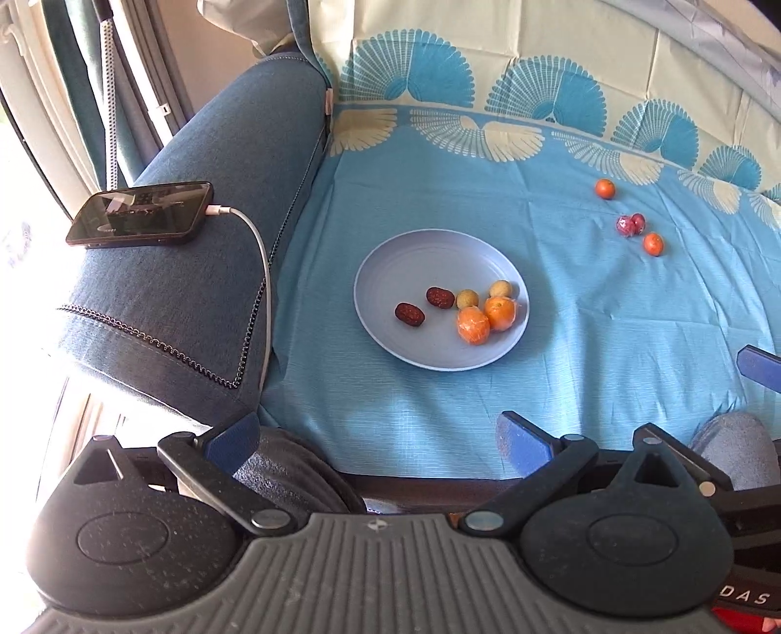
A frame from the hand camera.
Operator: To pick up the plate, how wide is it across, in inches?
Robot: 7.8
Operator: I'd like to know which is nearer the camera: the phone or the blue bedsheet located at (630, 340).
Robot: phone
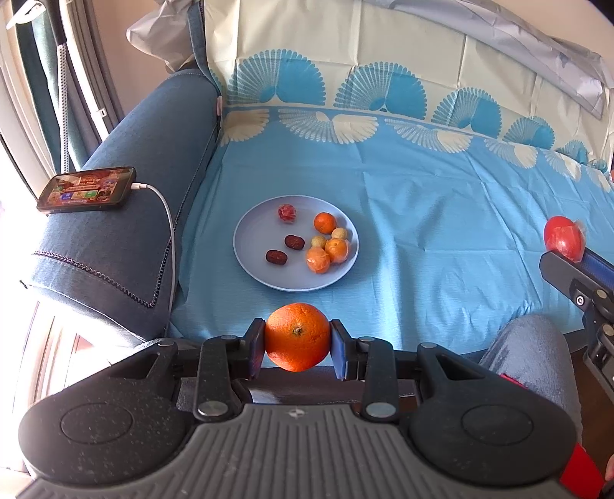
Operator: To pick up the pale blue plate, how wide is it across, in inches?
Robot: 7.8
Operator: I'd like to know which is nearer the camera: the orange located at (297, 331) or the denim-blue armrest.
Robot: orange
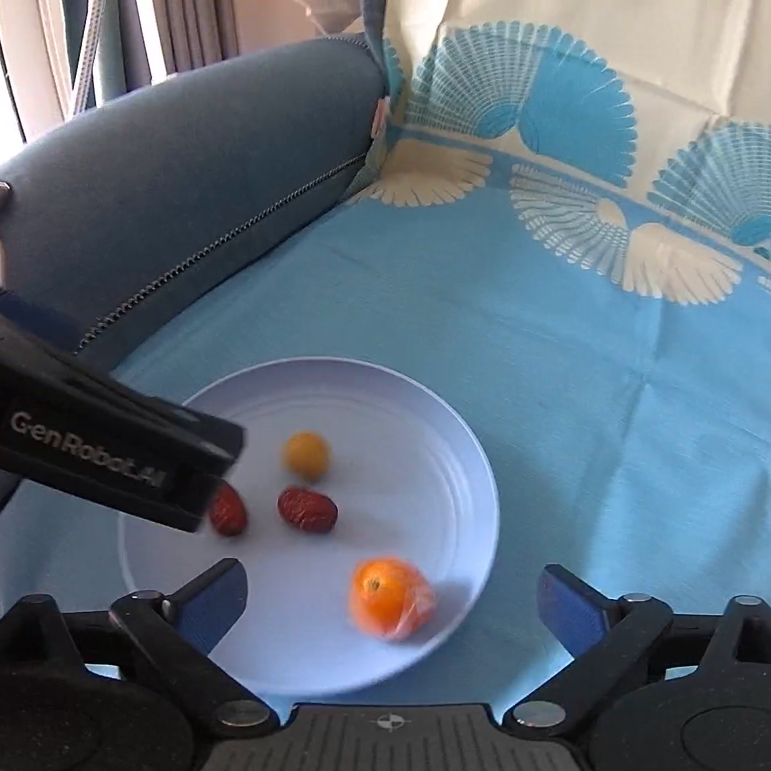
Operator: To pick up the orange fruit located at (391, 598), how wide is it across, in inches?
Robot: 1.5
